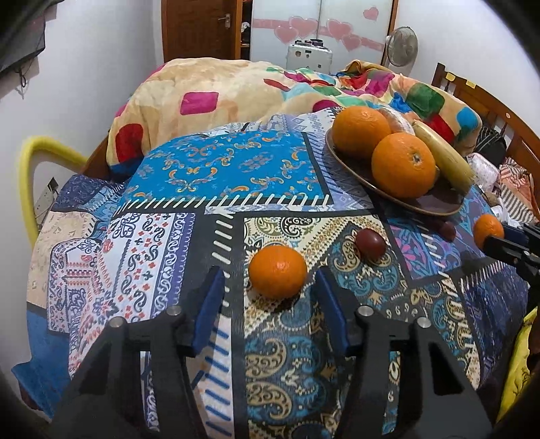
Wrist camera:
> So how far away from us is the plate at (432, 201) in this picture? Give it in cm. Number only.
17.5
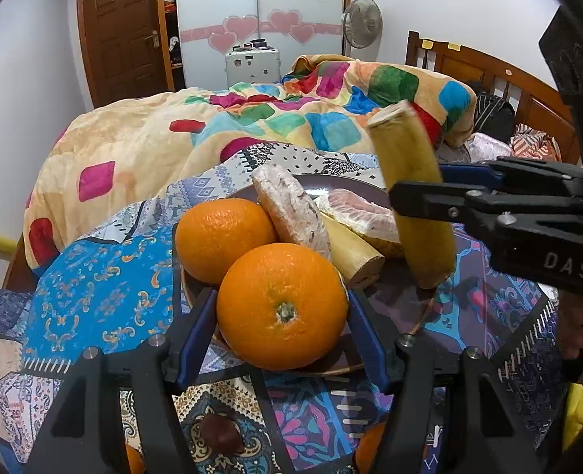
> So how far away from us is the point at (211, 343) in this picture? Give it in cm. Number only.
14.2
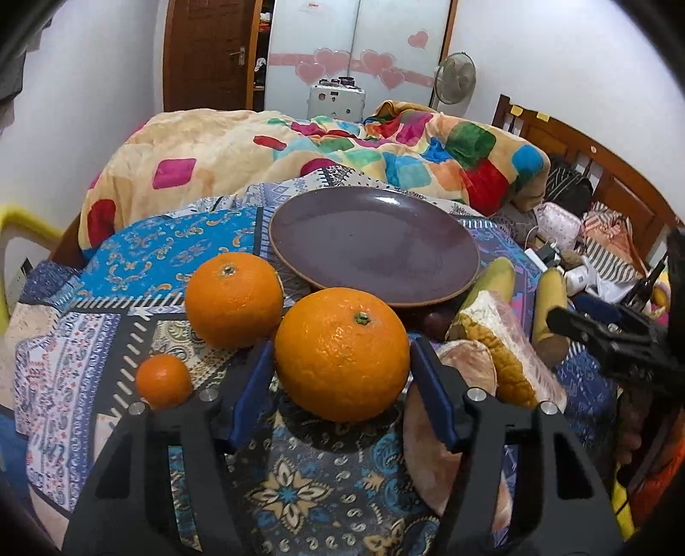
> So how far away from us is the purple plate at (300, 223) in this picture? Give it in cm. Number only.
24.5
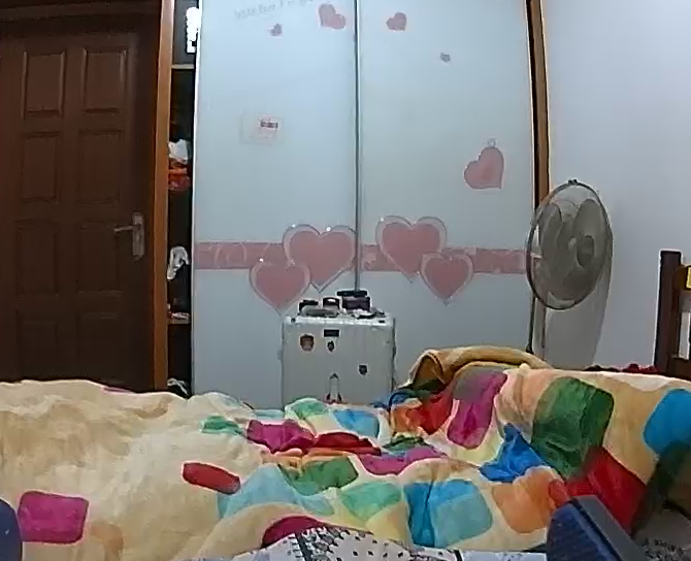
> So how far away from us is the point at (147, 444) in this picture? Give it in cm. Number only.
92.4
